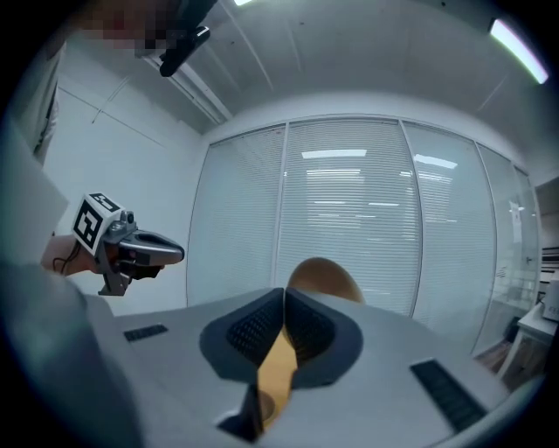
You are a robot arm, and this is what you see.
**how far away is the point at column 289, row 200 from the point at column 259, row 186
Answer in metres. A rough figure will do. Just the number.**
0.3

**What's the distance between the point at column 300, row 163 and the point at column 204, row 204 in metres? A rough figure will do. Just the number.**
1.1

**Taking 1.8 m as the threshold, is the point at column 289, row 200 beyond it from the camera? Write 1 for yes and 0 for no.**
0

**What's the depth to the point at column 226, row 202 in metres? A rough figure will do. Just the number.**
1.2

